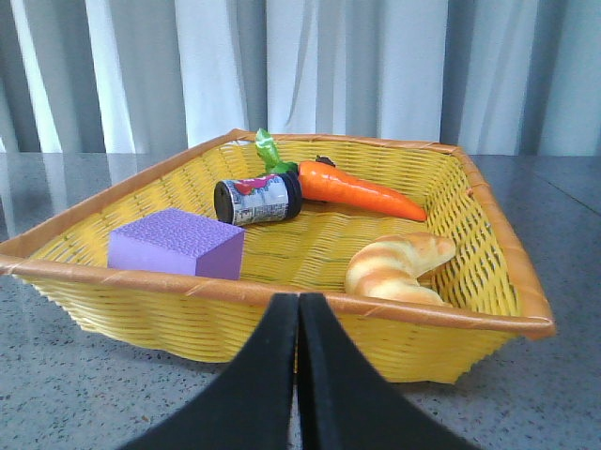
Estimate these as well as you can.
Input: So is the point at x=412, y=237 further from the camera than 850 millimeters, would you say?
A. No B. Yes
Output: A. No
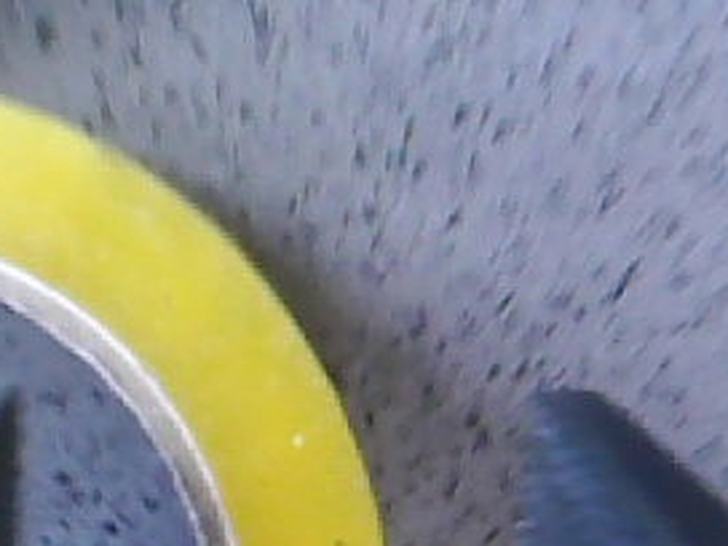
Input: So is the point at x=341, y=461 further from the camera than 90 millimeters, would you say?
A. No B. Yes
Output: B. Yes
